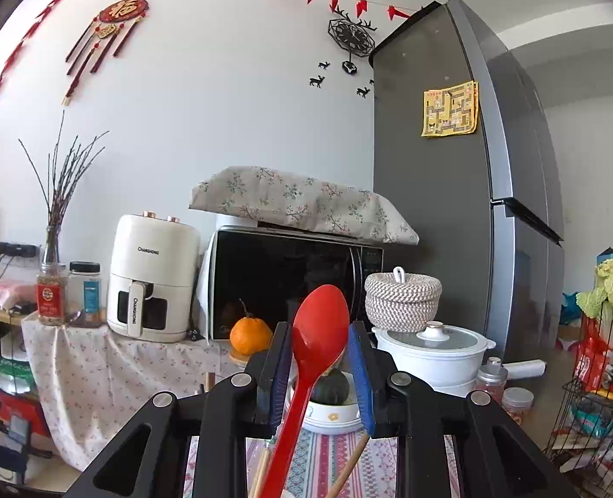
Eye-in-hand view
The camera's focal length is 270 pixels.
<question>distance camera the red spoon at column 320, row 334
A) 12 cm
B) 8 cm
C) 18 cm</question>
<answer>A</answer>
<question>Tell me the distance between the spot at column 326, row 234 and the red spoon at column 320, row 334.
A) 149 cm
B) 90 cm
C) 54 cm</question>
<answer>C</answer>
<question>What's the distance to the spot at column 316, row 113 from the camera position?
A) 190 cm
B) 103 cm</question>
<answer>B</answer>
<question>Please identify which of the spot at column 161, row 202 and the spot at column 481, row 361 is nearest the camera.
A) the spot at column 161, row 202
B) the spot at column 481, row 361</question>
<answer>B</answer>
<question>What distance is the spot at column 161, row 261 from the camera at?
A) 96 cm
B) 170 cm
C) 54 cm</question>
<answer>C</answer>
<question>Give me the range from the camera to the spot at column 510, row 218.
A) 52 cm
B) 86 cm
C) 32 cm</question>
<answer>A</answer>
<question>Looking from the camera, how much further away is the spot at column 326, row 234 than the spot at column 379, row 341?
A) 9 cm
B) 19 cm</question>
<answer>B</answer>
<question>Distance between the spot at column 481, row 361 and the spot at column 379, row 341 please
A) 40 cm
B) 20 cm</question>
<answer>B</answer>
